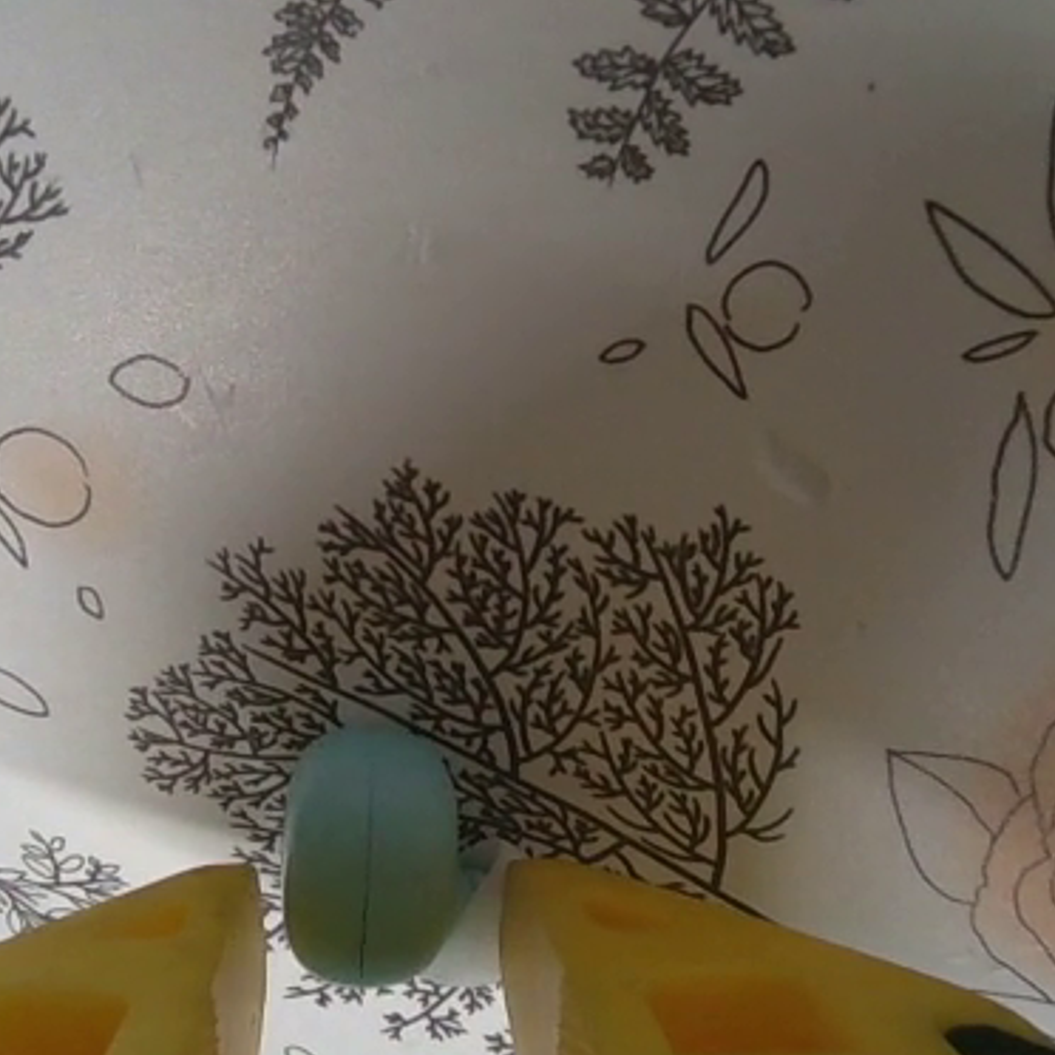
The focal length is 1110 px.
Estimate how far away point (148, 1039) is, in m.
0.064
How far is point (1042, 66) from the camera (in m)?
0.066
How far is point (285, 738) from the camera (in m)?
0.097
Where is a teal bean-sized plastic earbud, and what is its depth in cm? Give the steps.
Pixel: (378, 886)
Edges: (380, 727), (380, 985)
Apparent size = 985 - 727 = 258 px
Real size ≈ 2.1 cm
Depth = focal length * real size / apparent size = 1110 * 2.1 / 258 = 9.0 cm
